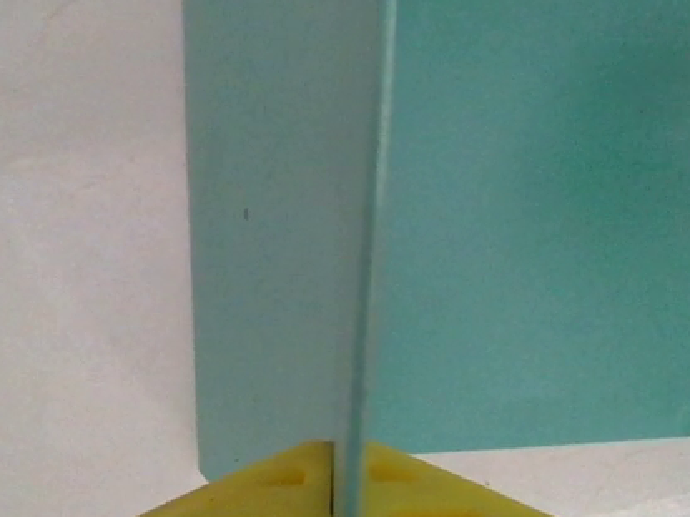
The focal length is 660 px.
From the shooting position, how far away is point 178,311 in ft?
0.889

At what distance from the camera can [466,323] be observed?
0.277 m

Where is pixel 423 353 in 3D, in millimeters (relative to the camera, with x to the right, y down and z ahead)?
(32, 39, 275)

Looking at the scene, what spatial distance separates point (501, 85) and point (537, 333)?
10.7 cm

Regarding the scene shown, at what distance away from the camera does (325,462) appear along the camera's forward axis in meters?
0.084

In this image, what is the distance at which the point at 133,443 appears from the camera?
269mm

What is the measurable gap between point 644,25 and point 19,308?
0.962 ft

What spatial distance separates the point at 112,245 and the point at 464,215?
0.148 metres

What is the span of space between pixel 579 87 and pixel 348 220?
116 mm

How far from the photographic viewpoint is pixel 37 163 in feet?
0.883

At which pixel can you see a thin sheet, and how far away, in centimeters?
[373, 168], 27.6 centimeters

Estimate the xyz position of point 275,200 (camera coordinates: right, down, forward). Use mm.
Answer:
(-29, -24, 273)

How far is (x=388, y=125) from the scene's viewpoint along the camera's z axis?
0.276 meters

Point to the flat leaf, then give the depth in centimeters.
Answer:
(576, 168), 28.1 centimeters

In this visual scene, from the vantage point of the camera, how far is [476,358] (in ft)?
0.908

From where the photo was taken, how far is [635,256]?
11.07 inches
